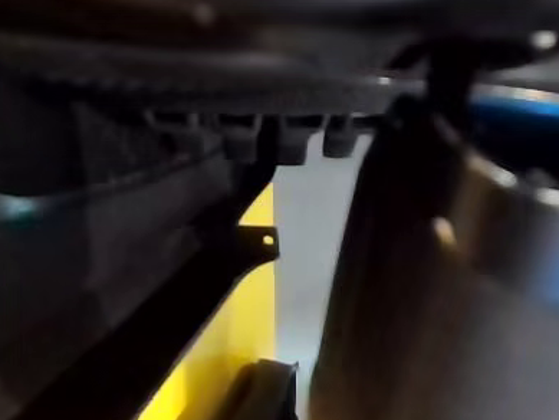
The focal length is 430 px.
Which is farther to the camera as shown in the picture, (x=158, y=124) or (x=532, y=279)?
(x=158, y=124)

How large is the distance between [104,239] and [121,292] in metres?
0.02

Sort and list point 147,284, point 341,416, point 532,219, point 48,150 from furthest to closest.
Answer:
1. point 147,284
2. point 48,150
3. point 341,416
4. point 532,219

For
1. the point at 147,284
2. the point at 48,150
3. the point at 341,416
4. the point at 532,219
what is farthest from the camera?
the point at 147,284

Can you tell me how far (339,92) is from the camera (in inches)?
2.65

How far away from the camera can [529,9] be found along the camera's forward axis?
1.98 inches

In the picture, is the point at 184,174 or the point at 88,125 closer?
the point at 88,125

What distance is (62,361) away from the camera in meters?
0.11

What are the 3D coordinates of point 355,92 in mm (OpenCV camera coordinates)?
(12, -18, 67)

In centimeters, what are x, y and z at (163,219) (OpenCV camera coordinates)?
(-3.8, 0.3, 13.9)

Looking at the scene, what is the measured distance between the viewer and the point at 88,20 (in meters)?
0.05

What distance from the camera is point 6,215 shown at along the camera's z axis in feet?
0.31

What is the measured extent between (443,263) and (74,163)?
0.09 m

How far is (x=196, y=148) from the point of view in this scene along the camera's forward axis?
0.14 metres

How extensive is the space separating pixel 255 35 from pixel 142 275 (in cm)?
9.9

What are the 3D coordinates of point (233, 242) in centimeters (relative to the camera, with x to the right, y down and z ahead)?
(-1.8, 1.3, 16.6)

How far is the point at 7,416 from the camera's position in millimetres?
96

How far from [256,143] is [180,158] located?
0.03 m

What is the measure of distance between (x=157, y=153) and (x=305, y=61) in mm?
87

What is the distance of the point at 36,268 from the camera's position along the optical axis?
0.335 feet

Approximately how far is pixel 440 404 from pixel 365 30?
0.156 feet

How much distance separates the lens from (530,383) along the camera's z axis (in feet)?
0.17

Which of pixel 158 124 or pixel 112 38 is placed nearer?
pixel 112 38
